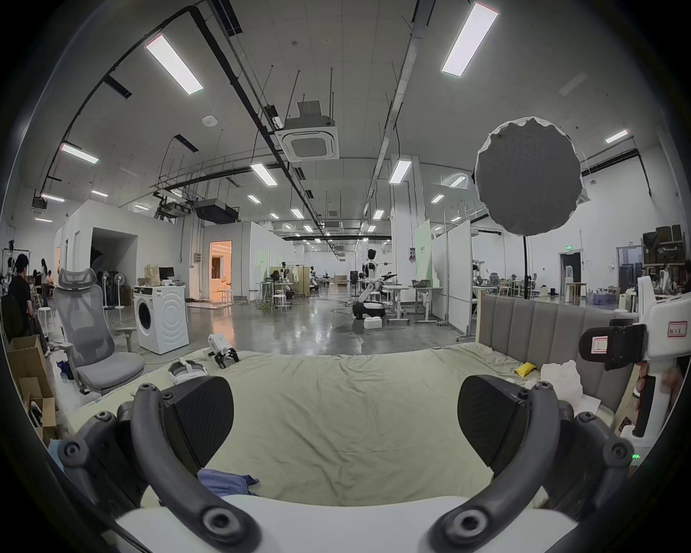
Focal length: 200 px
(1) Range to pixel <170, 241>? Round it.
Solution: Roughly 568 cm
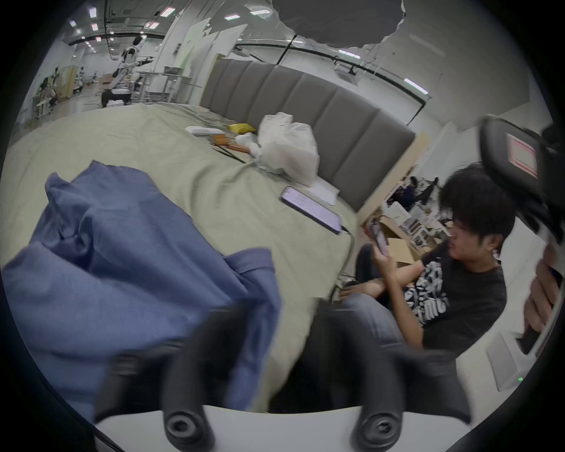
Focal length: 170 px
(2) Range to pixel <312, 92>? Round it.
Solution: Roughly 49 cm
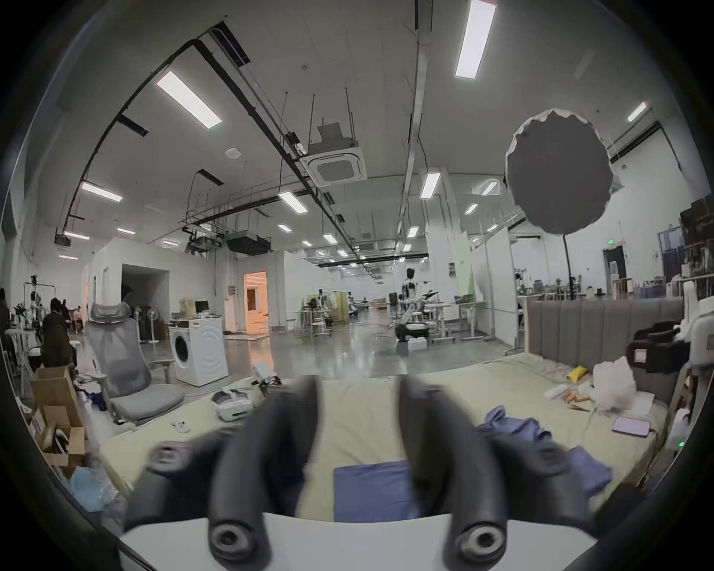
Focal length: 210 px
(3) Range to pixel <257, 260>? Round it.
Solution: Roughly 741 cm
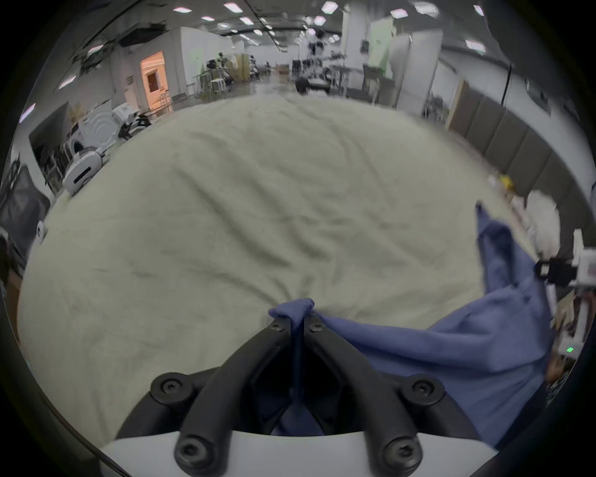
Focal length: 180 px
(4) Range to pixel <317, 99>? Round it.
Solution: Roughly 58 cm
